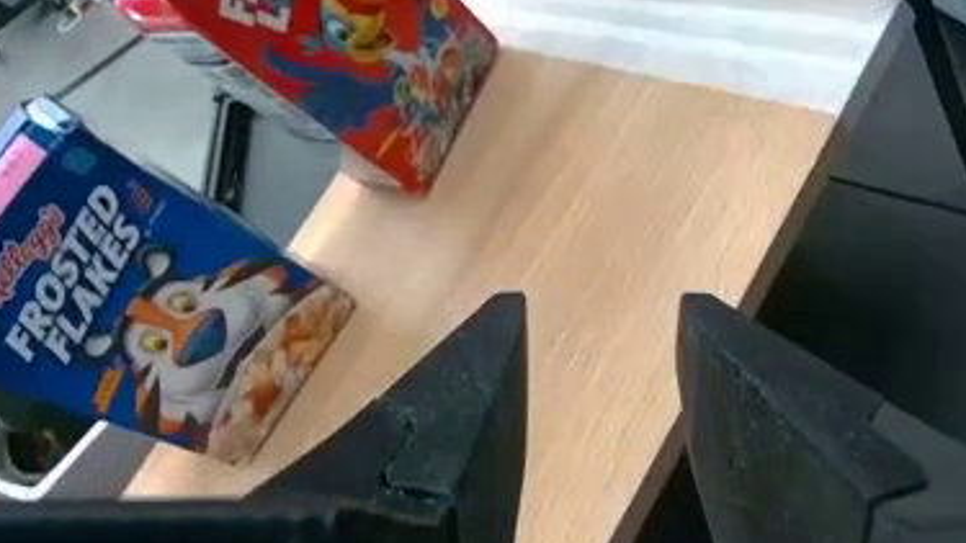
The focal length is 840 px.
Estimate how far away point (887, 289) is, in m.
0.350
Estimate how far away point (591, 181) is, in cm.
27.5
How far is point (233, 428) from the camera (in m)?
0.286
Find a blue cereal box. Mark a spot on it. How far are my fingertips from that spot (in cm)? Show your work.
Where the fingertips would meet: pixel (605, 328), depth ≈ 11.0 cm
Blue cereal box: pixel (83, 286), depth ≈ 24.1 cm
Ahead = object depth − fingertip depth = 24.1 − 11.0 = 13.1 cm
Right of the fingertips ≈ -13.9 cm
Down from the fingertips ≈ 1.1 cm
Straight-line distance = √(ahead² + right² + down²) = √(13.1² + (-13.9)² + 1.1²) = 19.1 cm
